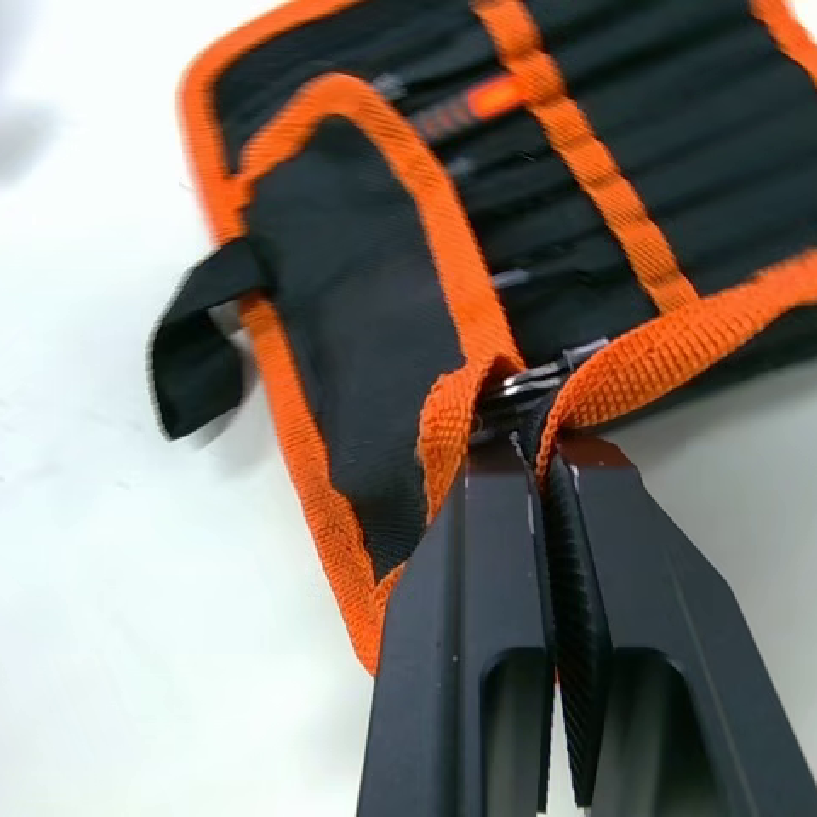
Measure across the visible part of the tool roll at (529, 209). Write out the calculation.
True span ≈ 18.8 cm
Endpoints: (169, 433), (808, 38)
Span in the image = √((808 - 169)² + (433 - 38)²) = 751 px
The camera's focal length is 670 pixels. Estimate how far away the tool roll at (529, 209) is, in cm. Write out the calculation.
Distance = focal length × true span / span in the image = 670 × 18.8 / 751 = 16.8 cm
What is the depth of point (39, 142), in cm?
21.5
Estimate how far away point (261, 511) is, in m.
0.170
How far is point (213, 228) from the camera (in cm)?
17.5
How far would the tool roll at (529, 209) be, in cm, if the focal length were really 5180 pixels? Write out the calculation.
Distance = focal length × true span / span in the image = 5180 × 18.8 / 751 = 129.7 cm
